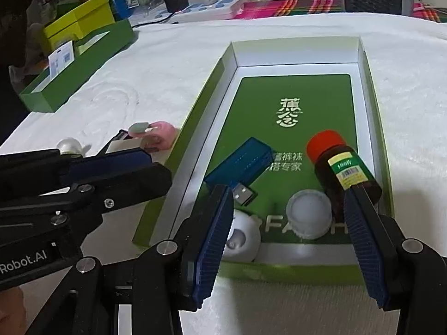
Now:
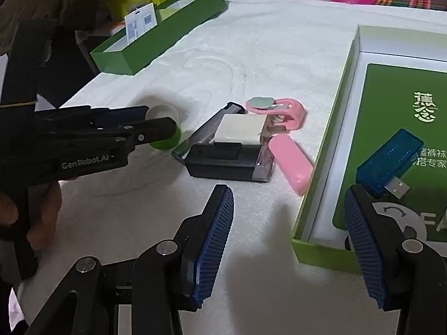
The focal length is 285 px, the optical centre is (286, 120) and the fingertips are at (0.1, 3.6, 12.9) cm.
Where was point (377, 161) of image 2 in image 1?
[223, 171]
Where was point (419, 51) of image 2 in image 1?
[296, 57]
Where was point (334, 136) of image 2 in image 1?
[192, 151]
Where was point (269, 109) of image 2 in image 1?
[145, 133]
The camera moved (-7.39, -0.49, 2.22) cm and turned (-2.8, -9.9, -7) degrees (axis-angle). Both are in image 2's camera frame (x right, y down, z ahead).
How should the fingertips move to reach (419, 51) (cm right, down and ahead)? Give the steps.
In image 1: (296, 57)
Lens distortion: too large to triangulate
Estimated depth: about 27.9 cm
Right of the camera: about 14.5 cm
Down from the camera: about -7.6 cm
Offset = (right, down, depth) - fingertips = (14.5, -7.6, 27.9) - (0.1, 3.6, 12.9) = (14.4, -11.2, 15.0) cm
If I closed now, would that point be between the fingertips? no
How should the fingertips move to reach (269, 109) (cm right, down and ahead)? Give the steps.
In image 1: (145, 133)
Lens distortion: too large to triangulate
Estimated depth: about 23.8 cm
Right of the camera = (x - centre x) * depth / focal length = (269 - 286) * 23.8 / 285 = -1.4 cm
Down from the camera = (y - centre y) * depth / focal length = (109 - 120) * 23.8 / 285 = -0.9 cm
Offset = (right, down, depth) - fingertips = (-1.4, -0.9, 23.8) - (0.1, 3.6, 12.9) = (-1.5, -4.5, 10.9) cm
If I closed now, would that point be between the fingertips? no
